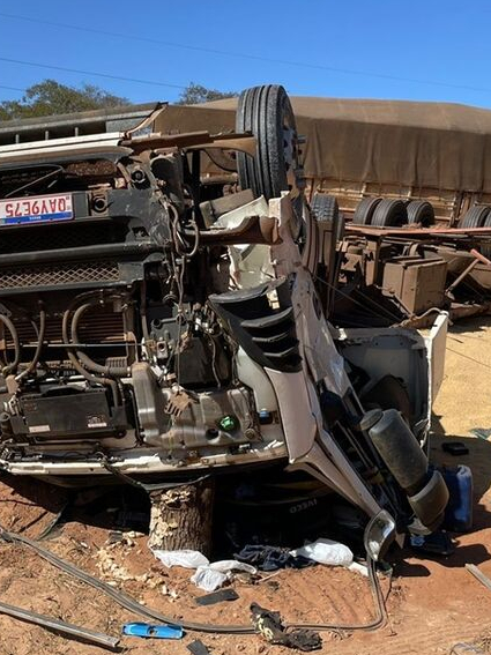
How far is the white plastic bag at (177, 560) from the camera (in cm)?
355.3
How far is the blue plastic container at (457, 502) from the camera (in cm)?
407.4
